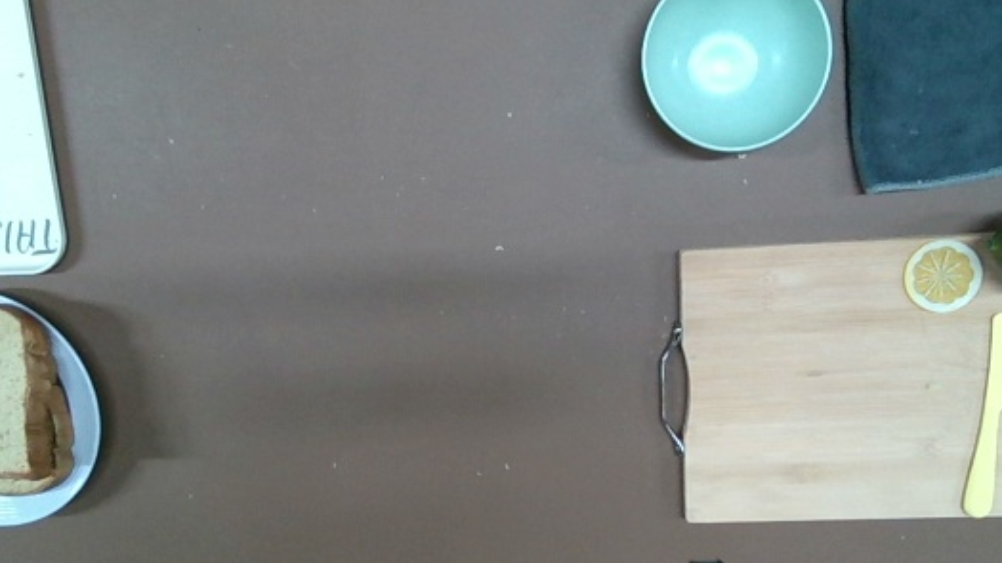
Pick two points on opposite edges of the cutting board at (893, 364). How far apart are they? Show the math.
Actual size ≈ 23.5 cm
Opposite edges: (891, 241), (896, 515)
Size in pixels = √((896 − 891)² + (515 − 241)²) = 274 px
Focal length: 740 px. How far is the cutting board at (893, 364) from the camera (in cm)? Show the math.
Depth = focal length × actual size / size in pixels = 740 × 23.5 / 274 = 63.5 cm
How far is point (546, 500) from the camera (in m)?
0.654
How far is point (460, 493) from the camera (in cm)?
65.9
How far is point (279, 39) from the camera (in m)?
0.592
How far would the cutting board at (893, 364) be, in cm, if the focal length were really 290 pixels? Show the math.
Depth = focal length × actual size / size in pixels = 290 × 23.5 / 274 = 24.9 cm
